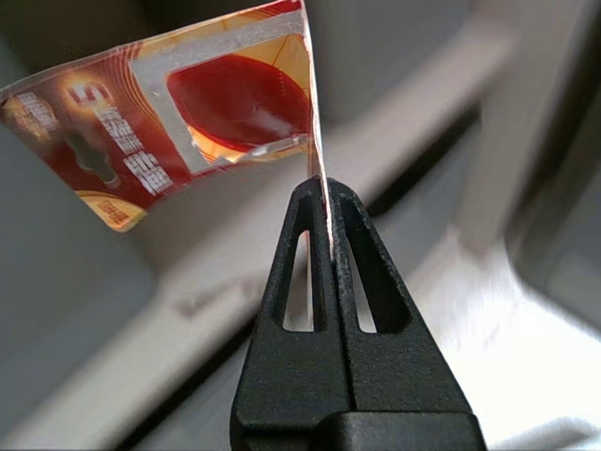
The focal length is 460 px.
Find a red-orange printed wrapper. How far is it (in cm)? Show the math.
Location: (187, 103)
Edges: (47, 162), (313, 76)
Size in pixels = √((313 − 47)² + (162 − 76)²) = 280 px
Actual size ≈ 9.3 cm
Distance from the camera = focal length × actual size ÷ size in pixels = 460 × 9.3 ÷ 280 = 15.3 cm
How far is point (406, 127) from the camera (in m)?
0.476
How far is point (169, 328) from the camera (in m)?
0.380
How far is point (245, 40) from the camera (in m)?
0.135
